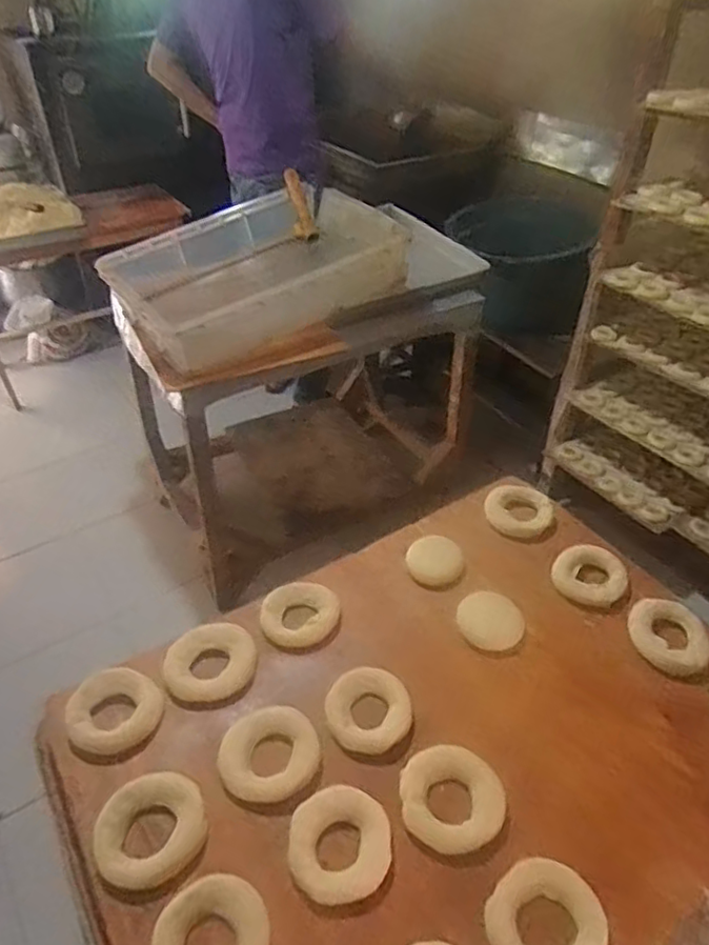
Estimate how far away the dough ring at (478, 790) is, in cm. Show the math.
Endpoints: (452, 745), (452, 857)
Physical span ≈ 9.1 cm
Span in pixels = 857 - 745 = 112 px
Focal length ≈ 660 px
Depth = focal length · physical span / span in pixels = 660 · 9.1 / 112 = 53.6 cm
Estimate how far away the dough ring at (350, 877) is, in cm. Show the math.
Endpoints: (341, 784), (341, 907)
Physical span ≈ 9.4 cm
Span in pixels = 907 - 784 = 123 px
Depth = focal length · physical span / span in pixels = 660 · 9.4 / 123 = 50.4 cm
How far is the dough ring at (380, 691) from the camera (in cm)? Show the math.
Endpoints: (368, 667), (368, 756)
Physical span ≈ 8.0 cm
Span in pixels = 756 - 667 = 89 px
Depth = focal length · physical span / span in pixels = 660 · 8.0 / 89 = 59.3 cm
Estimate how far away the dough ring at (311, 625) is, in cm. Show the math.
Endpoints: (258, 616), (340, 616)
Physical span ≈ 8.4 cm
Span in pixels = 340 - 258 = 82 px
Depth = focal length · physical span / span in pixels = 660 · 8.4 / 82 = 67.6 cm
